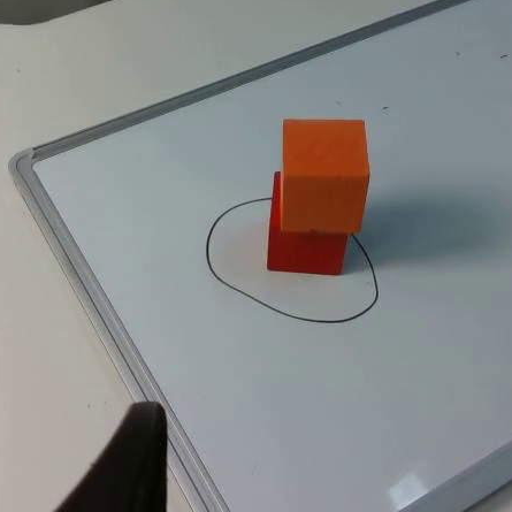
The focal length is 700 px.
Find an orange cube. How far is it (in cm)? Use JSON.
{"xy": [326, 169], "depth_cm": 40.9}
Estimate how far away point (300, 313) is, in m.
0.466
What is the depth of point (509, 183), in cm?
53.5
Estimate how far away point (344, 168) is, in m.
0.408
